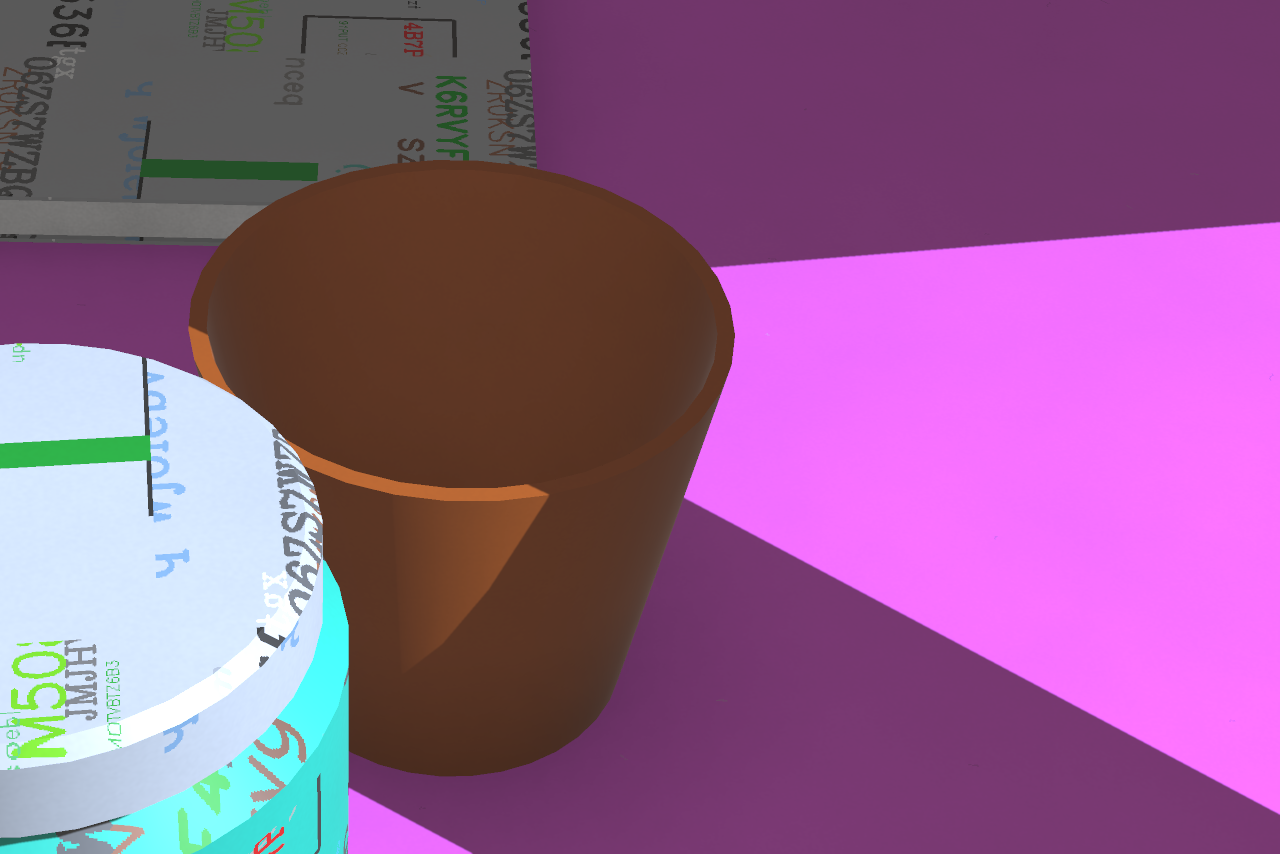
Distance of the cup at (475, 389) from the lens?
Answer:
Estimated at 49.0 cm.
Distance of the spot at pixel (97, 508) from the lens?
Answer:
Estimated at 30.3 cm.
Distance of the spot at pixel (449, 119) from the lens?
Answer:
Estimated at 59.7 cm.
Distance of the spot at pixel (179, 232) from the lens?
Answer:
Estimated at 57.3 cm.
